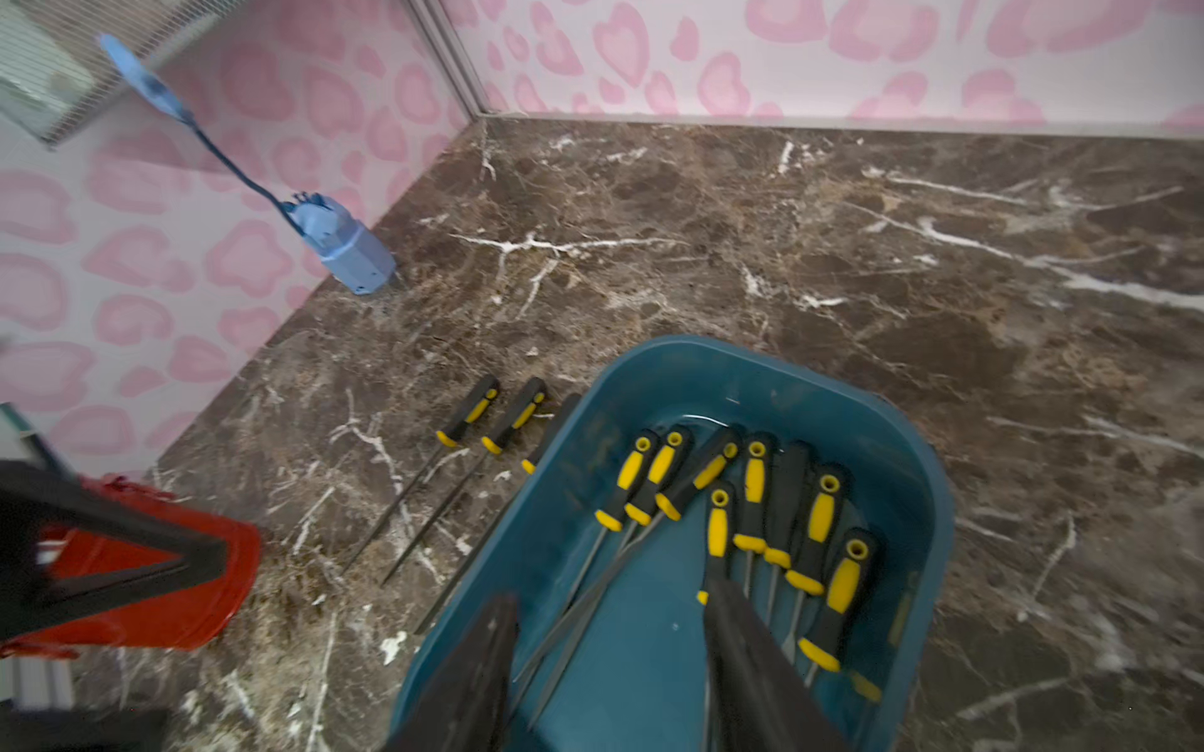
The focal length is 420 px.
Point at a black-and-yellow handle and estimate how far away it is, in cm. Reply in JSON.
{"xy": [470, 408], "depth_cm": 33.0}
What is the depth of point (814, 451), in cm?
23.0
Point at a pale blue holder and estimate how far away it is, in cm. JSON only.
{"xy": [353, 252], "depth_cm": 45.6}
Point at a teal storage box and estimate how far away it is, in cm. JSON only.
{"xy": [629, 695], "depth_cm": 21.4}
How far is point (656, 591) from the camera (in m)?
0.234
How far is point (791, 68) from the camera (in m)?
0.390
